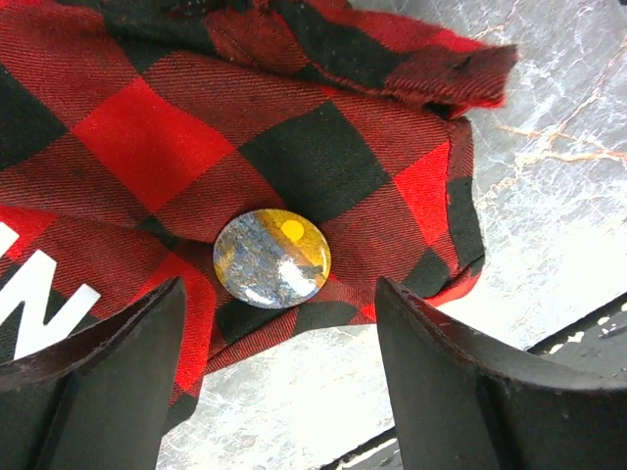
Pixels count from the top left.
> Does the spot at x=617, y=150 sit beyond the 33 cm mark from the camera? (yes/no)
no
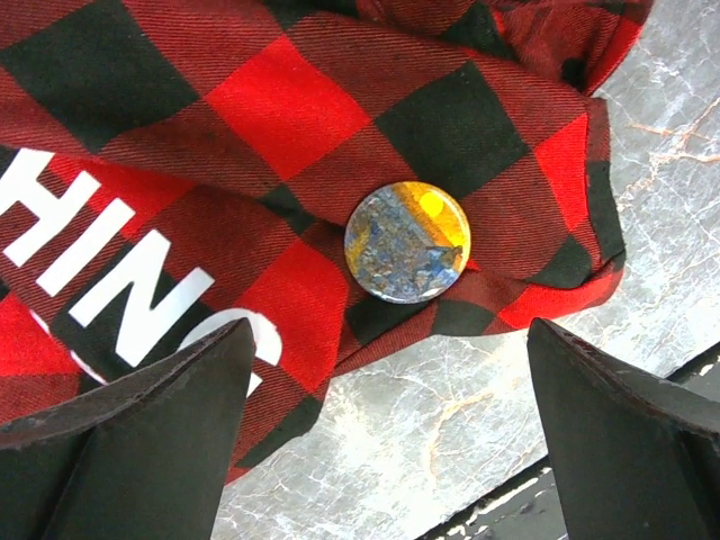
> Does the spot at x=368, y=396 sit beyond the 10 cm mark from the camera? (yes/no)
yes
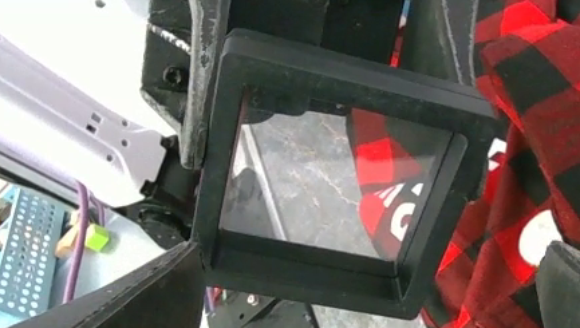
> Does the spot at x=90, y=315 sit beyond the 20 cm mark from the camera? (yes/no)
no
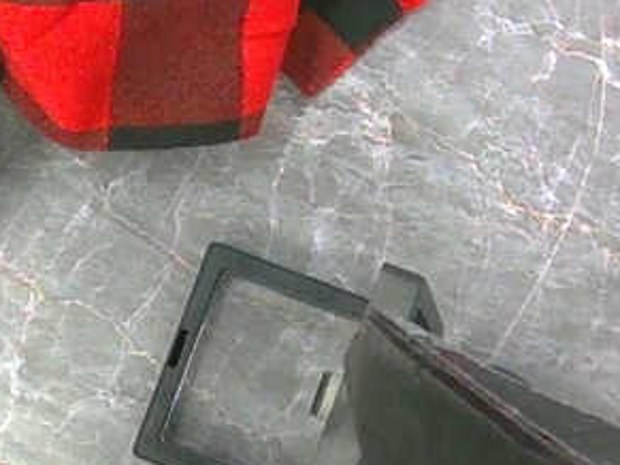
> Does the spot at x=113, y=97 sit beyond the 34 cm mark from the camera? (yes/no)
no
